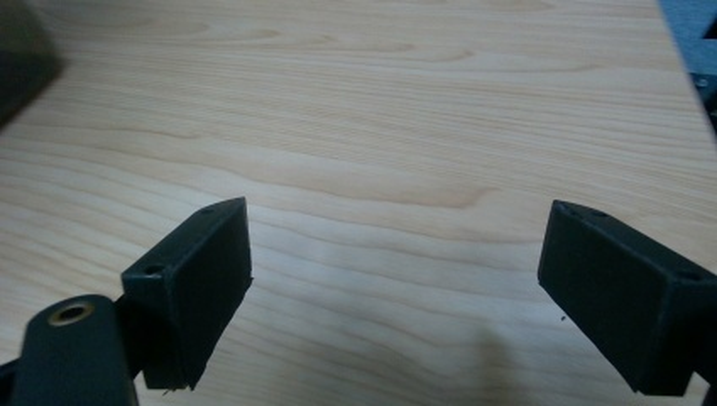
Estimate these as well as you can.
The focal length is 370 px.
Determine whether the spot at pixel 555,286 or the spot at pixel 141,120 is closer to the camera.
[A] the spot at pixel 555,286 [B] the spot at pixel 141,120
A
depth from camera for the spot at pixel 332,200
[A] 30.7 cm [B] 14.7 cm [C] 7.1 cm [D] 3.4 cm
B
Say the depth of the spot at pixel 491,38.
[A] 34.9 cm [B] 21.2 cm [C] 12.9 cm
B
Is the spot at pixel 575,105 more in the foreground than the spot at pixel 618,376?
[A] No [B] Yes
A
How far from the camera would you say the spot at pixel 678,58 is?
[A] 19.2 cm [B] 5.9 cm [C] 3.3 cm [D] 10.6 cm
A
